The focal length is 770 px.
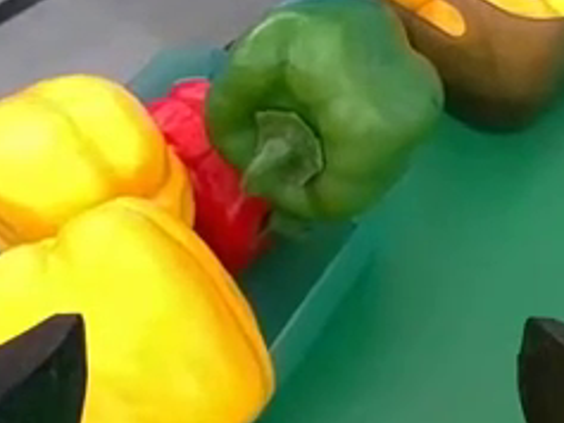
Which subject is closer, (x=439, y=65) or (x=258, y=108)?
(x=258, y=108)

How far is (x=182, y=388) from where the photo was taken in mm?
195

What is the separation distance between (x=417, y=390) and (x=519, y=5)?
193 millimetres

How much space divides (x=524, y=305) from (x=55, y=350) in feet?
0.970

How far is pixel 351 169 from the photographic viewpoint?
26.1cm

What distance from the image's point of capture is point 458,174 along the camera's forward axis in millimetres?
396

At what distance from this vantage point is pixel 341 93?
25.0 cm

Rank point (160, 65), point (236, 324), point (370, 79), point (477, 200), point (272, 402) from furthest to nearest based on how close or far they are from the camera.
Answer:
point (477, 200) → point (160, 65) → point (272, 402) → point (370, 79) → point (236, 324)

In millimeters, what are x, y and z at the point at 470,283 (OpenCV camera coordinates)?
(85, 33, 357)

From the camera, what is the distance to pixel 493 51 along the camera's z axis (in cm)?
37.1

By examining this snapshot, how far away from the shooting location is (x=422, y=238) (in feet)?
1.221

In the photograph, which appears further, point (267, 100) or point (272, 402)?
point (272, 402)

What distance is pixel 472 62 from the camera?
38.3 centimetres

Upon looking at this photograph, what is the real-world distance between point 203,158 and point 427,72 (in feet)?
0.289

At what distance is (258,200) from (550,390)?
20.7 centimetres

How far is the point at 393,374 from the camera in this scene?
0.330 m

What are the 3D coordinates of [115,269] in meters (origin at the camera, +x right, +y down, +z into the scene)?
(-0.043, 0.015, 0.198)

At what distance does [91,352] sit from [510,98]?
27.2 cm

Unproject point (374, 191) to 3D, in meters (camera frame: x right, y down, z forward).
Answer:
(0.032, -0.007, 0.272)

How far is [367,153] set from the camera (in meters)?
0.257

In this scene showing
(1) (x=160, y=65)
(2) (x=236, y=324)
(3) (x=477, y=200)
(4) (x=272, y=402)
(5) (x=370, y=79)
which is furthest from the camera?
(3) (x=477, y=200)

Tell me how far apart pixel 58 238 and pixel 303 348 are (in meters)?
0.144

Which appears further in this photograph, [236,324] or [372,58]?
[372,58]
